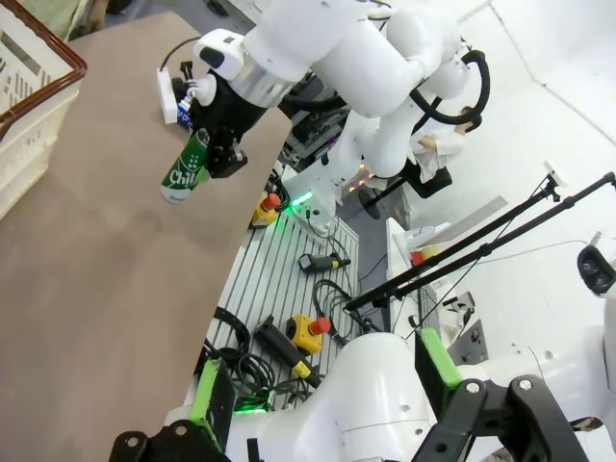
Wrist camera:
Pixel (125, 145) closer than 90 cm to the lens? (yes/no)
Yes
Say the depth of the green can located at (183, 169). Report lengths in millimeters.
480 mm
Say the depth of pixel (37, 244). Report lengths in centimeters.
37.6 cm
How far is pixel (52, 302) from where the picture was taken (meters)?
0.366 m
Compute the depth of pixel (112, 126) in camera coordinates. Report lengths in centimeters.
57.8 cm
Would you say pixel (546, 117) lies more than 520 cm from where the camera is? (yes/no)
No
